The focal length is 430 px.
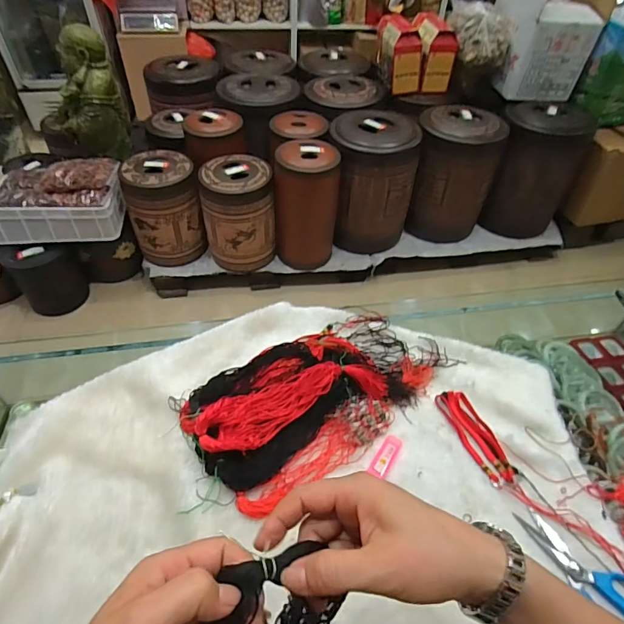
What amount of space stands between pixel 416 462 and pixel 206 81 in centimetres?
219.8

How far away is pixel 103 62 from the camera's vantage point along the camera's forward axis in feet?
5.37

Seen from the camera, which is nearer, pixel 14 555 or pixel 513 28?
pixel 14 555

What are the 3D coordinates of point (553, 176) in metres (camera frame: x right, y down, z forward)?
(1.070, -0.599, 1.894)

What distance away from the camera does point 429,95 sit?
192.5 centimetres

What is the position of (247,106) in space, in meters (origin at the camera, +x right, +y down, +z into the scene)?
(-0.273, -0.876, 1.822)

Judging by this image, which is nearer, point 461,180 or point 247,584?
point 247,584

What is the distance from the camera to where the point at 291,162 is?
64.60 inches

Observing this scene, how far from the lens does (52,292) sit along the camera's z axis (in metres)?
1.87

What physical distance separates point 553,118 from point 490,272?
2.218 ft

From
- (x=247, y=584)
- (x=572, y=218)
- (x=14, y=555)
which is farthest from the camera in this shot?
(x=572, y=218)

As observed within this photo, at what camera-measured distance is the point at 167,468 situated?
54.2 centimetres

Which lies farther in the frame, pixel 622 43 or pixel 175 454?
pixel 622 43

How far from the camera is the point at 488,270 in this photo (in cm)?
202.0

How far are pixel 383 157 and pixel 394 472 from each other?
137.9 centimetres

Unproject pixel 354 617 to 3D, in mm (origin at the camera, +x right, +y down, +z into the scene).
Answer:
(44, 317, 443)

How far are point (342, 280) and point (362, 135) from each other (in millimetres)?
631

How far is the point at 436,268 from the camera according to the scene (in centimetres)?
206.3

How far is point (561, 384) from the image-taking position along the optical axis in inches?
29.02

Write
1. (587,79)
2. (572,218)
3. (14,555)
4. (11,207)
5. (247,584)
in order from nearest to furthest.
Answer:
1. (247,584)
2. (14,555)
3. (11,207)
4. (587,79)
5. (572,218)

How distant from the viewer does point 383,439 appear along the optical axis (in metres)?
0.58

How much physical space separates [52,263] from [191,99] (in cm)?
107.1

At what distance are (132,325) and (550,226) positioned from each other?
210.9 centimetres
